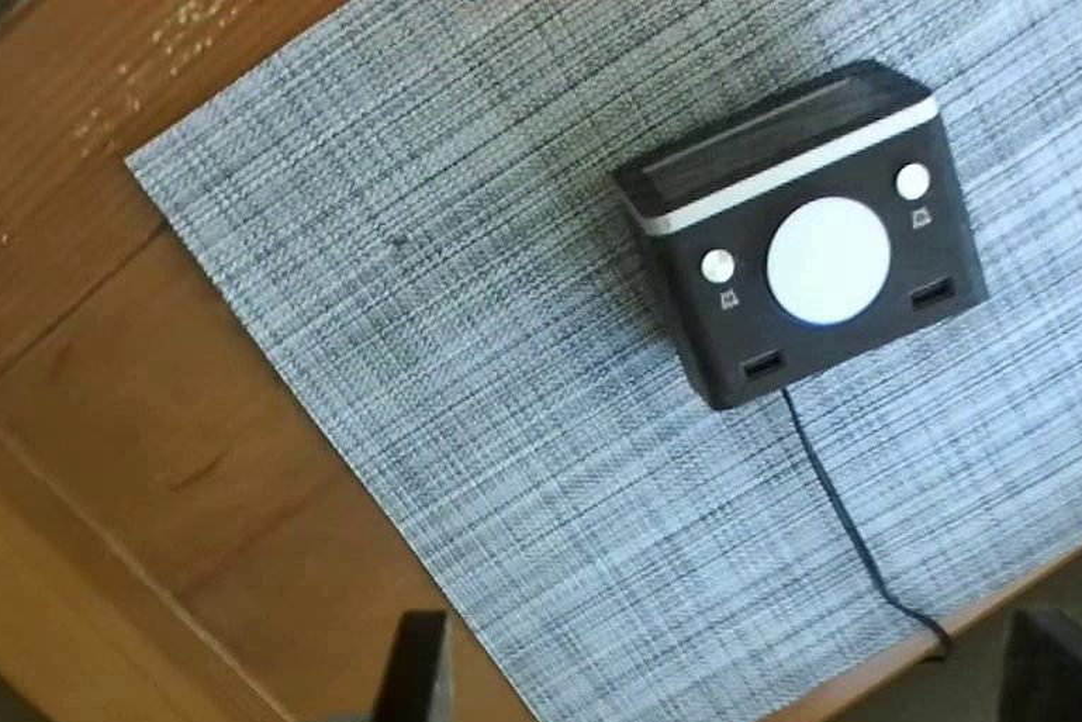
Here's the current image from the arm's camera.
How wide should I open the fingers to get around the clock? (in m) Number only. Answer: 0.099
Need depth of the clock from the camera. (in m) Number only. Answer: 0.330
